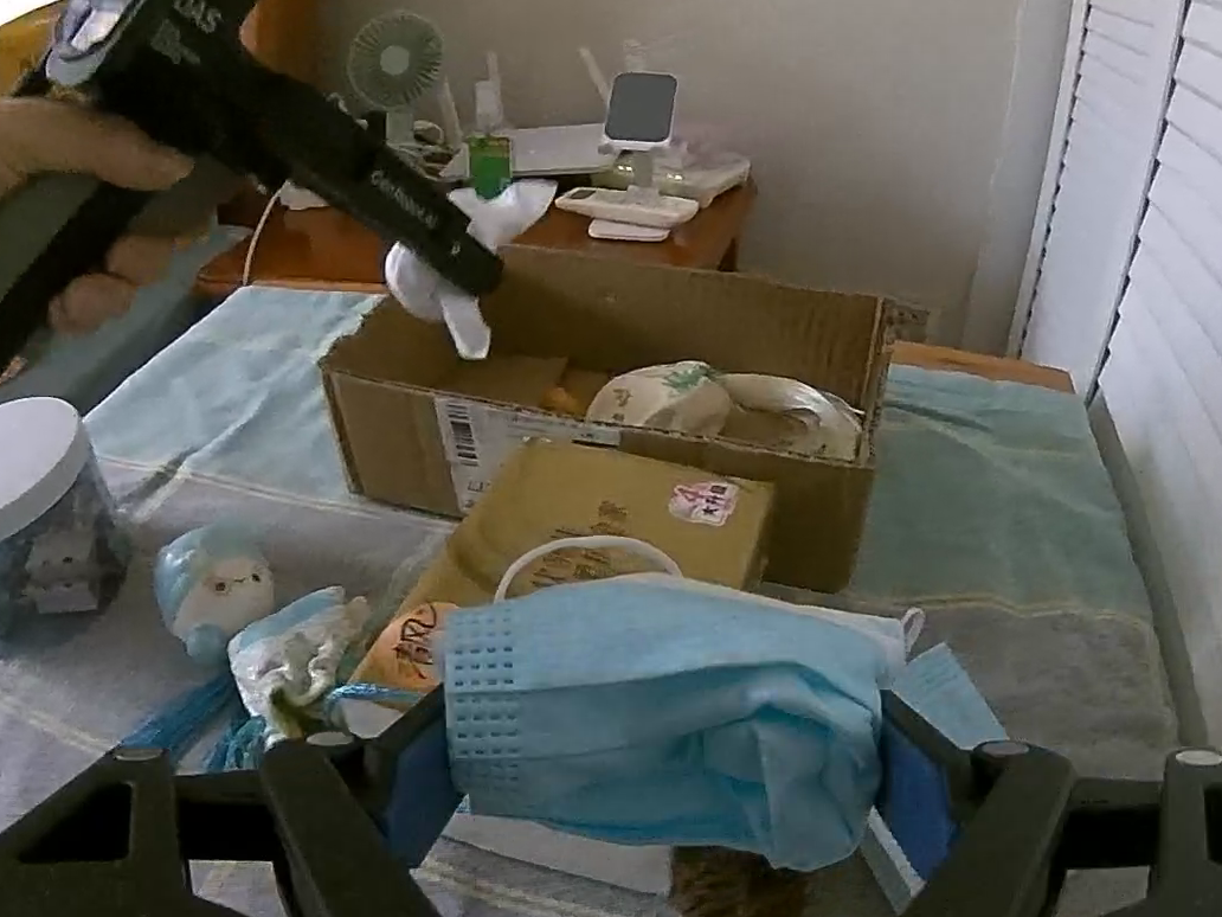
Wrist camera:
Operator: Compare the tan flat package seen at 619,528 with the crumpled blue face mask seen at 667,705: which one is closer to the camera?
Robot: The crumpled blue face mask.
Operator: how long the crumpled blue face mask seen at 667,705 is?
Robot: 6.0 cm.
Operator: gripper aperture needed for the crumpled blue face mask seen at 667,705?
Robot: 3.9 cm.
Operator: Please report the distance between the lens and the bed seen at 1001,505.
Robot: 38.4 cm.
